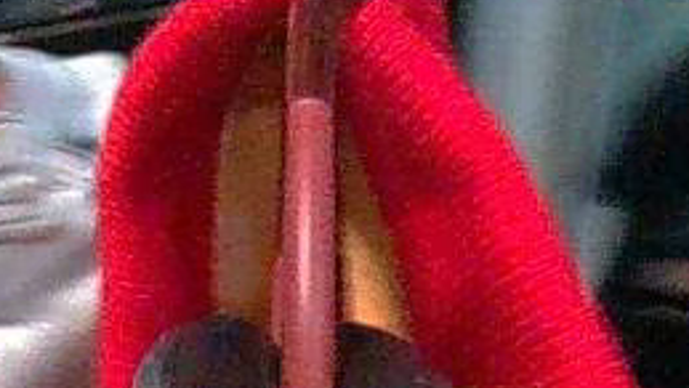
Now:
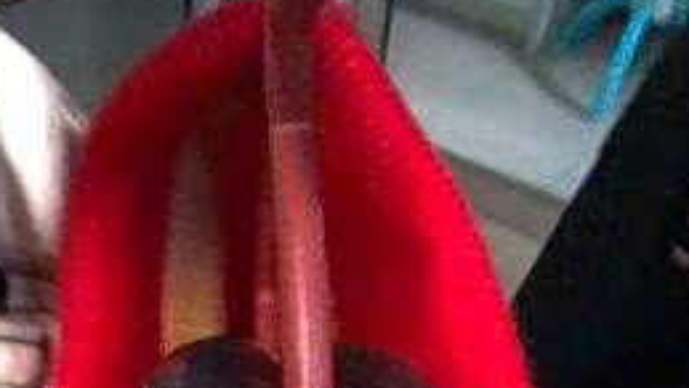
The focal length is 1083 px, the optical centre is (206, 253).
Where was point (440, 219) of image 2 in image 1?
moved
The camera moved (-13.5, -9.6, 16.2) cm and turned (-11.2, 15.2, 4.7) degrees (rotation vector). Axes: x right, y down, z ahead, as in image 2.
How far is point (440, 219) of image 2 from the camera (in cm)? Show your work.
Same point in image 1: it moved, so can't triangulate
Depth by eye ≈ 12.4 cm
